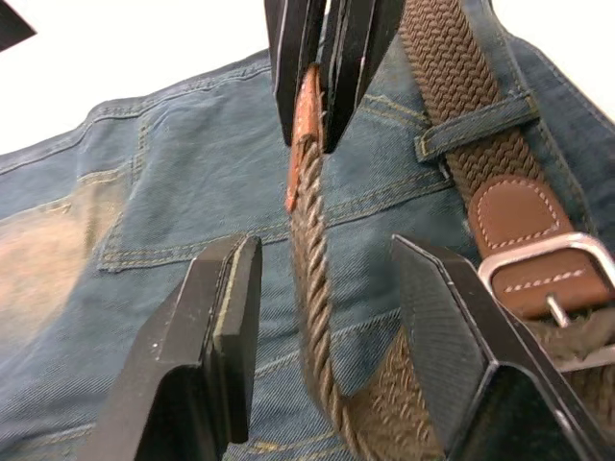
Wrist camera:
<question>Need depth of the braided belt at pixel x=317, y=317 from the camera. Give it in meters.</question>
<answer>0.082</answer>
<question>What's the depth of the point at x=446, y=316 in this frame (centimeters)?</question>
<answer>6.9</answer>
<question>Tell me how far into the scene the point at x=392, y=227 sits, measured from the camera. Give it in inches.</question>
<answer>5.9</answer>
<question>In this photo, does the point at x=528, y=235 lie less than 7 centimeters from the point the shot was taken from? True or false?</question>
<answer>false</answer>
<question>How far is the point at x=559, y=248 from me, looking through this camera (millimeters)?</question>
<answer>110</answer>
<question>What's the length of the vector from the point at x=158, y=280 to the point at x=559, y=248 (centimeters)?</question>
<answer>16.2</answer>
